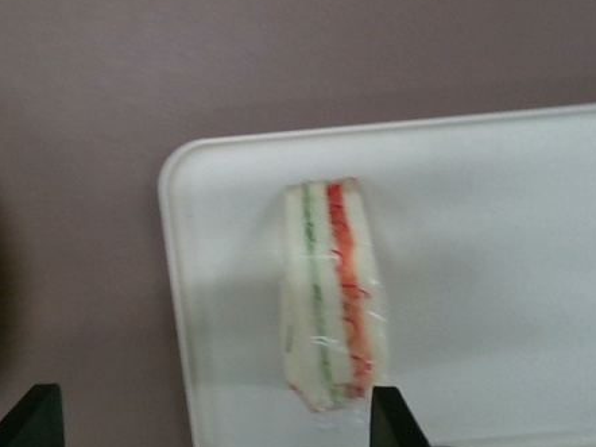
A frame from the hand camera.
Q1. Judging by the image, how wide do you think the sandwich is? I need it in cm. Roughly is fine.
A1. ~6 cm

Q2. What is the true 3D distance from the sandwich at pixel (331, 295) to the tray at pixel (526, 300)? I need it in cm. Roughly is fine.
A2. ~17 cm

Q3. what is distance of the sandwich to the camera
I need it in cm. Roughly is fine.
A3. ~31 cm

